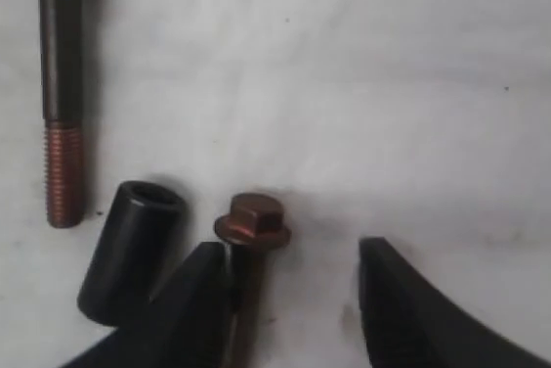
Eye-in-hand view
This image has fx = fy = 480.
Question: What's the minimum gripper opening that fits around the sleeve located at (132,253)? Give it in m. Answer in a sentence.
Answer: Measured across, the sleeve located at (132,253) comes to 0.017 meters.

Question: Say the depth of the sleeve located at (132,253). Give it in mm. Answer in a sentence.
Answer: Along the camera's viewing axis, the sleeve located at (132,253) is 121 millimeters out.

